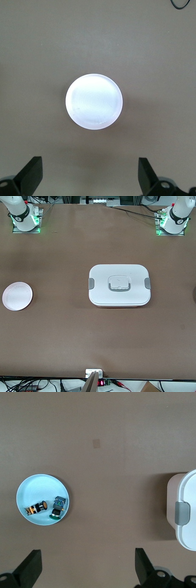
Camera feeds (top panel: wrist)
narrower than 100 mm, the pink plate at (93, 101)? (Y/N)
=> N.
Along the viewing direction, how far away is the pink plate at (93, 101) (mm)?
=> 546
